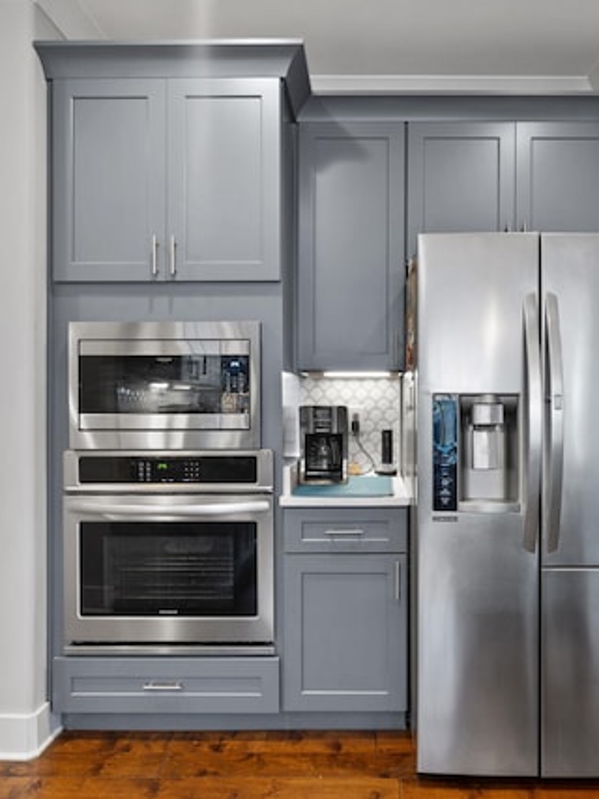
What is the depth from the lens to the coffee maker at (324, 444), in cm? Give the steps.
Edges: (323, 405), (323, 482)
Physical size across the view ≈ 34.0 cm
Size in pixels = 482 - 405 = 77 px
Focal length ≈ 710 px
Depth = focal length × physical size / size in pixels = 710 × 34.0 / 77 = 313.5 cm
